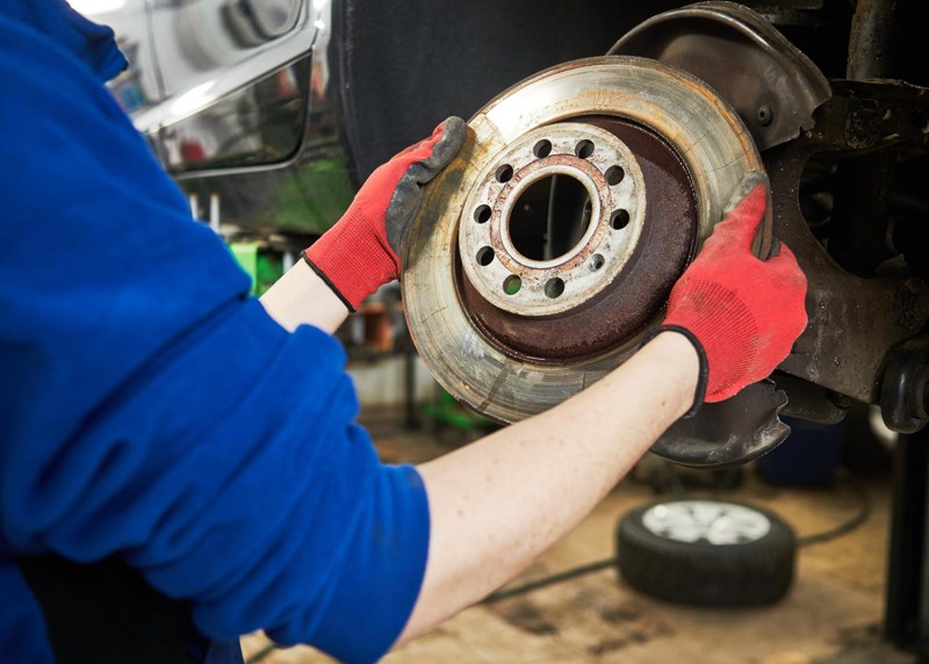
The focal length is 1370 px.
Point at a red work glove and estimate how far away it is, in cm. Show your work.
Pixel: (737, 301)
Edges: (726, 398), (754, 173)
Span in the image = sqrt((754 - 726)**2 + (398 - 173)**2) = 227 px
Actual span ~ 17.0 cm
Distance from the camera = focal length * actual span / span in the image = 1370 * 17.0 / 227 = 102.6 cm
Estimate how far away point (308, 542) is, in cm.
84.7
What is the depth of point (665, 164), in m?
1.096
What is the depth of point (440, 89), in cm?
135.1
